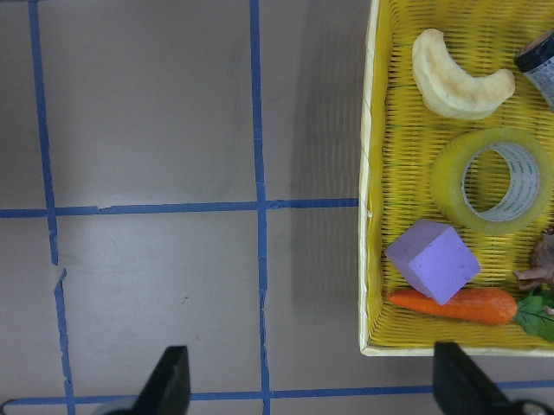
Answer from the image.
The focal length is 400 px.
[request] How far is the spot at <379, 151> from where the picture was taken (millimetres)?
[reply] 429 mm
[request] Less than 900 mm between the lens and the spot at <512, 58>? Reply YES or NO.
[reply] YES
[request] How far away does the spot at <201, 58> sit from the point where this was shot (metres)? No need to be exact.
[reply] 0.44 m
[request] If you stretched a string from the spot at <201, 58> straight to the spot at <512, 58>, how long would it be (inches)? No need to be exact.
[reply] 13 in
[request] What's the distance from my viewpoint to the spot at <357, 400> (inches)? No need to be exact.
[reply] 20 in
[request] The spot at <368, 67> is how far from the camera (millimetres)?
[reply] 381 mm
